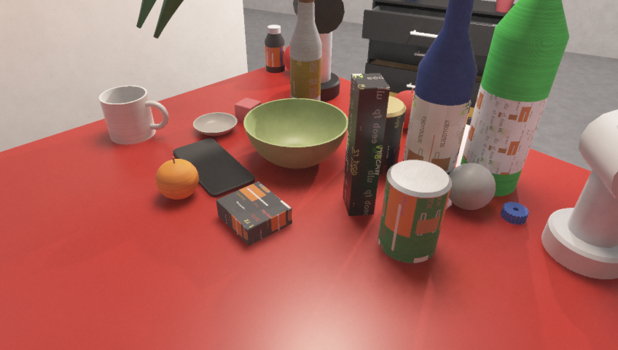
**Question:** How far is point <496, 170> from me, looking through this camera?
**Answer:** 0.619 metres

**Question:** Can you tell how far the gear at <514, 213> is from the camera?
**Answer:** 0.590 metres

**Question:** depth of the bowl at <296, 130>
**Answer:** 0.769 metres

